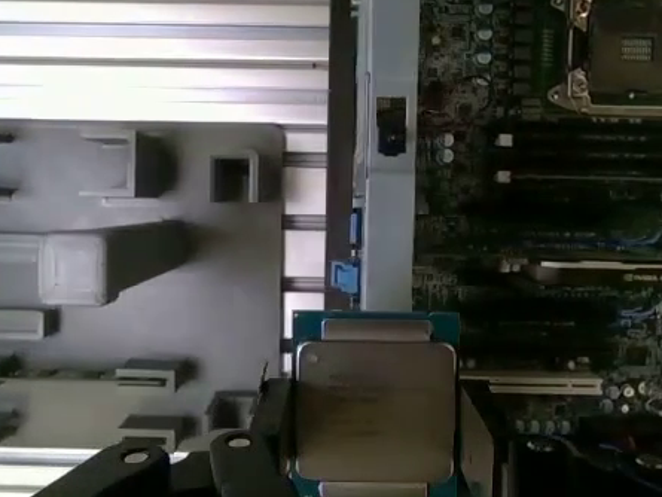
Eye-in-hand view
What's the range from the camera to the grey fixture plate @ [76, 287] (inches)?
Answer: 9.1 inches.
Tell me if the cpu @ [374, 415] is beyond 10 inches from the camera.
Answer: No.
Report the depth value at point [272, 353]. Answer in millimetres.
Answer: 374 millimetres.
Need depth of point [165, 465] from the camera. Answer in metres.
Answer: 0.105 metres.
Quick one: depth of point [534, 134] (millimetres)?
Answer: 342 millimetres.
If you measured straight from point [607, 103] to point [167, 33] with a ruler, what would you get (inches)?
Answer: 10.7 inches.
